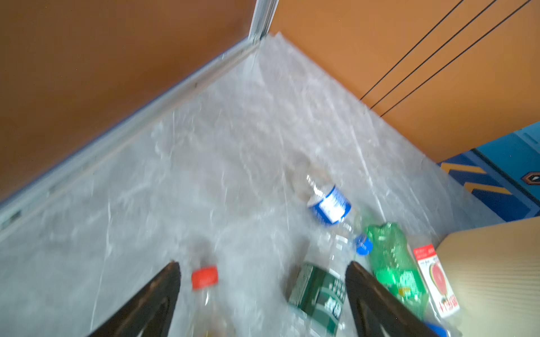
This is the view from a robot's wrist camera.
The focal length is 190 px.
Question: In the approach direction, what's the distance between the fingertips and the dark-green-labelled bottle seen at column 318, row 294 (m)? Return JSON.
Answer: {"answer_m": 0.078}

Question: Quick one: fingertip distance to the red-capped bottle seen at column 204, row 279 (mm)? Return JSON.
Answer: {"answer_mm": 153}

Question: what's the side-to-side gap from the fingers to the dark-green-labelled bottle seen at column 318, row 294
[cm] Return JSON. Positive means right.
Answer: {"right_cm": 6.9}

